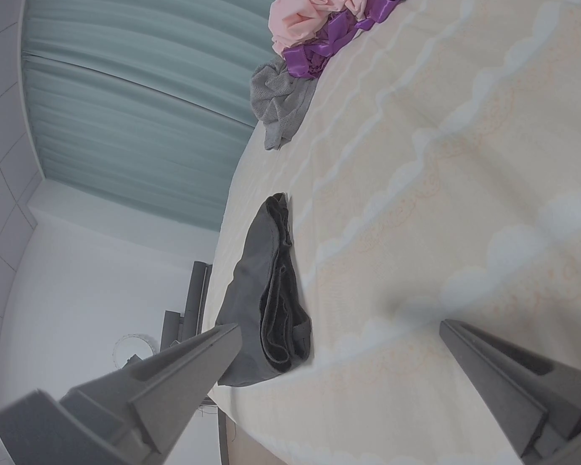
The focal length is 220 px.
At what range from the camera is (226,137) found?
1.740 m

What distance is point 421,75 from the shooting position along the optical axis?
0.117 meters

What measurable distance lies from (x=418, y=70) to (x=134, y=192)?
2.888 metres

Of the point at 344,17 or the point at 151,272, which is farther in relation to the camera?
the point at 151,272

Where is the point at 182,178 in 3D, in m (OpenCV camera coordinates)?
(-1.119, -0.525, 2.132)

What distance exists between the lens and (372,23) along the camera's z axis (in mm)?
208

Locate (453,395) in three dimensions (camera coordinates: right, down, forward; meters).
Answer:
(0.064, 0.071, 0.063)

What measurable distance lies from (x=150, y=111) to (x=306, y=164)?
191.9 cm

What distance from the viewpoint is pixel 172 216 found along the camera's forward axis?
262.7 cm

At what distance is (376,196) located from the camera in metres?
0.139

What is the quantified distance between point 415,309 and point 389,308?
1.8cm

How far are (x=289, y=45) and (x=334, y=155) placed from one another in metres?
0.299

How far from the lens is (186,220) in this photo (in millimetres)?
2694

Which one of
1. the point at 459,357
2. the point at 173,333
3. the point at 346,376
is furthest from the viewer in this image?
the point at 173,333

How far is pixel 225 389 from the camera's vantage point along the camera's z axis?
428 mm

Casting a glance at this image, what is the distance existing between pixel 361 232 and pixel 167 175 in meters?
2.413

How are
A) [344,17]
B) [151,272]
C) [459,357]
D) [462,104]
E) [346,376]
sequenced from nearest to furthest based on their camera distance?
1. [459,357]
2. [462,104]
3. [346,376]
4. [344,17]
5. [151,272]

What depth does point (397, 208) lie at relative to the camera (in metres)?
0.120

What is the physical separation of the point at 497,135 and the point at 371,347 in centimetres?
13.2

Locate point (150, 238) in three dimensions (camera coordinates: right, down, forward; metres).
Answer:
(-1.683, 0.087, 2.463)

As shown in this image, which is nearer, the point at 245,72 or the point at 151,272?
the point at 245,72

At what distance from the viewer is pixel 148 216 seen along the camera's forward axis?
2549mm

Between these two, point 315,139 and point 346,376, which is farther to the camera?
point 315,139
